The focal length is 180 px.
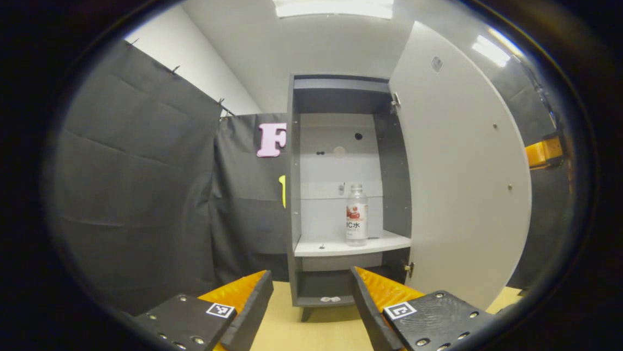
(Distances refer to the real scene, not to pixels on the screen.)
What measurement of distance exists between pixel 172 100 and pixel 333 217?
130.2cm

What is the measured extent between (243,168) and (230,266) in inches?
33.20

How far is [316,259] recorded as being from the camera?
0.658 metres

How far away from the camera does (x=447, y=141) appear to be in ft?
0.978

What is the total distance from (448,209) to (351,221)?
0.285m

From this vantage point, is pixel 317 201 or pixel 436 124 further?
pixel 317 201

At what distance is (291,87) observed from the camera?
55.5 cm

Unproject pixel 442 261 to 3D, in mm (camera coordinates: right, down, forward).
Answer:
(304, 222, 269)

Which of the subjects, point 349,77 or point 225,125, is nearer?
point 349,77

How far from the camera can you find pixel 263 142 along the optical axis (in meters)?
1.382

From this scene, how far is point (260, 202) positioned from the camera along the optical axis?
113.2 cm

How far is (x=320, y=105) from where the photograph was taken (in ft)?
2.429

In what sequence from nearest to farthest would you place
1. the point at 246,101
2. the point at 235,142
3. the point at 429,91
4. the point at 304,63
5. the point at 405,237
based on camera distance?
the point at 429,91 < the point at 405,237 < the point at 235,142 < the point at 304,63 < the point at 246,101

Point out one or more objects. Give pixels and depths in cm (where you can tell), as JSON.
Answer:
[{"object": "white shelf", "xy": [341, 246], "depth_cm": 49.4}, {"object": "table", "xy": [309, 336]}, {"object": "cabinet door", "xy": [462, 171]}]

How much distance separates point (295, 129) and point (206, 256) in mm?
1068

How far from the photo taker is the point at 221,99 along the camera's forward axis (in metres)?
1.418

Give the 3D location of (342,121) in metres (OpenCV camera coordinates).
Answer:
(0.160, -0.315, 0.843)

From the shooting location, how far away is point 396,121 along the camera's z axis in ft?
1.852
